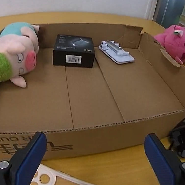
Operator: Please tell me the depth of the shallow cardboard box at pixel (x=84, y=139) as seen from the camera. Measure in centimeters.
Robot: 16.4 cm
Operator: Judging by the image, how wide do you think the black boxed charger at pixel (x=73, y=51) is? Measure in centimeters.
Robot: 9.6 cm
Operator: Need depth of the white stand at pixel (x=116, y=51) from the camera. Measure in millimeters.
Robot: 404 mm
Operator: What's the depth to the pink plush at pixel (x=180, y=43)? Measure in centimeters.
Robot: 43.4 cm
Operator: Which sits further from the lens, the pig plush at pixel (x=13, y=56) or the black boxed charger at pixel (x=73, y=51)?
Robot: the black boxed charger
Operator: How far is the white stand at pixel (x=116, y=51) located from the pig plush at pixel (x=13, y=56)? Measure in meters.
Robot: 0.267 m
